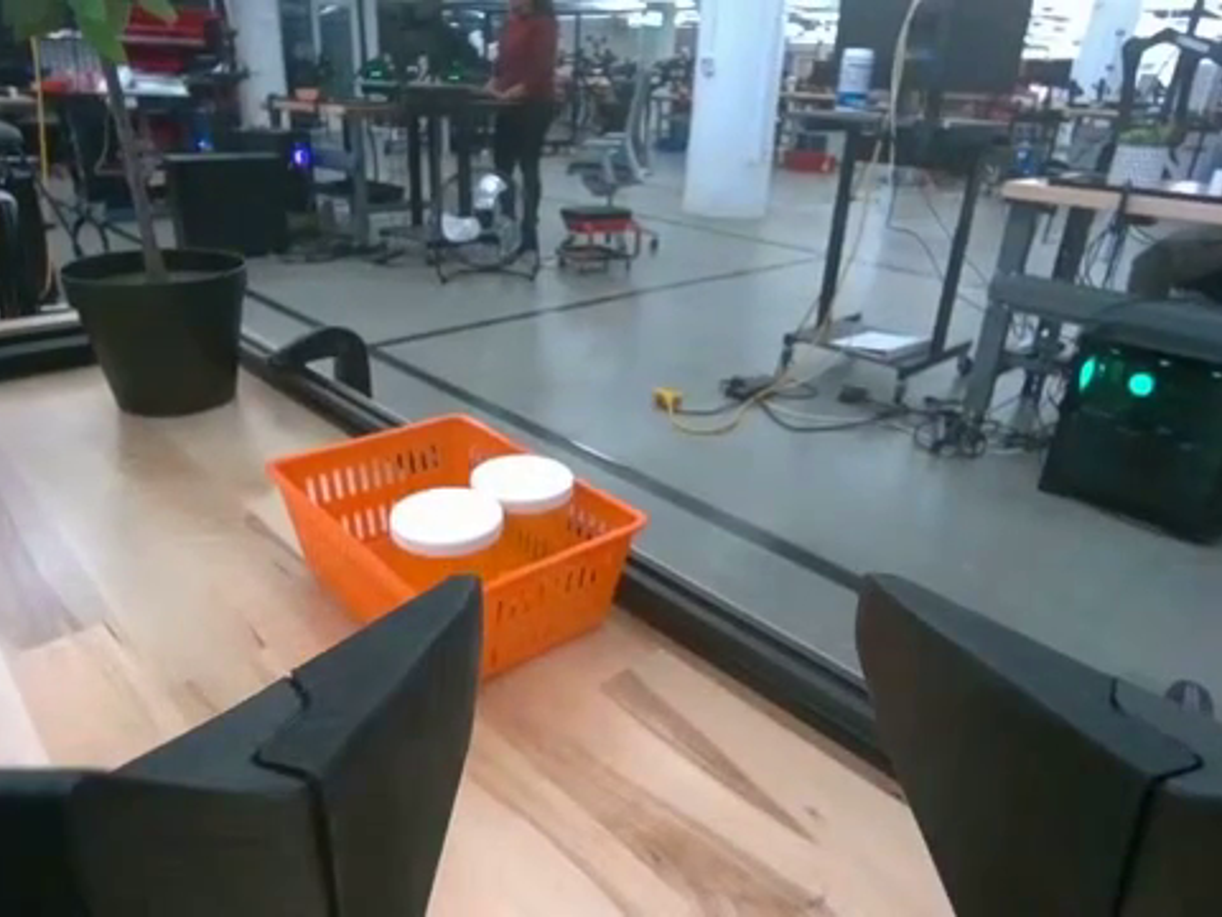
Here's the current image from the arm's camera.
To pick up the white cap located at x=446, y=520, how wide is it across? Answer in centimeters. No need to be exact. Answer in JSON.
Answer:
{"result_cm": 4}
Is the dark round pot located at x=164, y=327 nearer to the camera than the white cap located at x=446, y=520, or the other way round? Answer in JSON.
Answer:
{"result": "white cap"}
